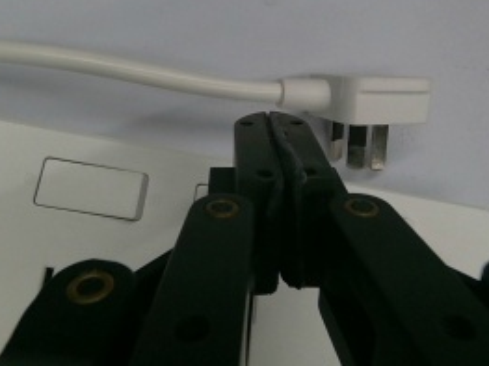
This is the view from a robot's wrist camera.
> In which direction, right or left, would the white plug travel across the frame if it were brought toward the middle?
left
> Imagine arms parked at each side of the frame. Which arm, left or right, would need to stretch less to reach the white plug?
right
